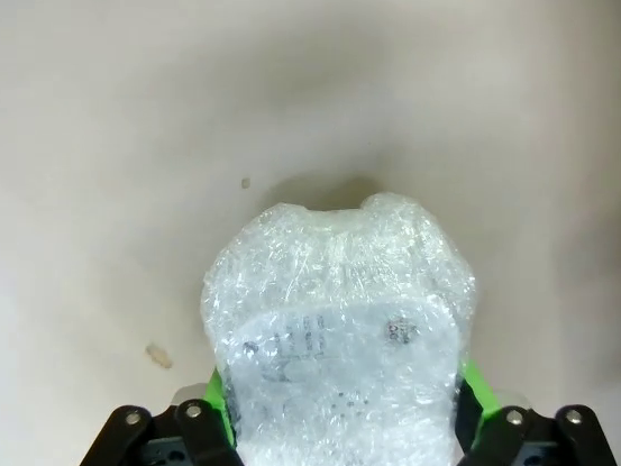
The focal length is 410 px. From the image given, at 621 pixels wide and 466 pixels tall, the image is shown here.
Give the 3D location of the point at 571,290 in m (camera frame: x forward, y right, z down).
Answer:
(0.166, 0.124, 0.027)

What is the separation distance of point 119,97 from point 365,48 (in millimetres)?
101

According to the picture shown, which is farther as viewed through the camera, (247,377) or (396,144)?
(396,144)

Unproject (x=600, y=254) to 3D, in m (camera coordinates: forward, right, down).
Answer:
(0.159, 0.138, 0.010)

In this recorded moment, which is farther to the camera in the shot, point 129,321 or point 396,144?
point 129,321

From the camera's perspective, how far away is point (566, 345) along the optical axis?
17.5cm

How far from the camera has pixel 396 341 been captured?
10.4 centimetres

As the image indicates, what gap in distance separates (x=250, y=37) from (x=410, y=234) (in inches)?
3.74

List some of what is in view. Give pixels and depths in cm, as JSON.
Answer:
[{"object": "wrapped clock", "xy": [339, 327], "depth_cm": 10.2}]

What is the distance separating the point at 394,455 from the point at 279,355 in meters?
0.053

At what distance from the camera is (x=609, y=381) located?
0.181 meters

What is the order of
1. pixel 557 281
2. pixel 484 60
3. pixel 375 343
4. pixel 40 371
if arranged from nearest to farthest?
pixel 375 343
pixel 484 60
pixel 557 281
pixel 40 371

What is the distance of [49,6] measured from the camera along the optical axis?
137 millimetres

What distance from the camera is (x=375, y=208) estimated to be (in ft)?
0.384

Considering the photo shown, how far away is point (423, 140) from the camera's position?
150mm

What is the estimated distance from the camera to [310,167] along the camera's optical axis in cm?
15.5

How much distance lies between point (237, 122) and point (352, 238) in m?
0.072

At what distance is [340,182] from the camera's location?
0.156 metres
